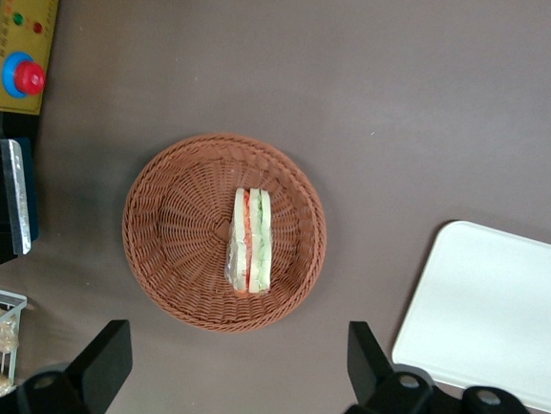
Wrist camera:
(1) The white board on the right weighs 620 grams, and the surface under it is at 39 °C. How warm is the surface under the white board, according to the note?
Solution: The surface is at 39 °C.
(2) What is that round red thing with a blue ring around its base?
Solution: It is a red push button, which looks like an emergency stop.
(3) Distance from the tray at (496, 318) to the point at (249, 240), in meters? Reply in plain English.
Solution: I'd say 0.41 meters.
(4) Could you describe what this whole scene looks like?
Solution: A round woven basket holding a wrapped sandwich sits on a plain grey-brown surface. A white board or tray with rounded corners lies at the right, and a yellow panel with a red button is at the upper left. Two black gripper fingers reach in from the bottom edge, and part of a white rack shows at the lower left.
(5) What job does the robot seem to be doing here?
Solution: It seems to be picking up or placing packaged food.
(6) Is the basket at (172, 230) at less than 0.81 meters from the camera? (yes/no)
Solution: yes
(7) Is the spot at pixel (32, 298) nearer to the point the photo was taken from than the point at (249, 240)? (yes/no)
Solution: no
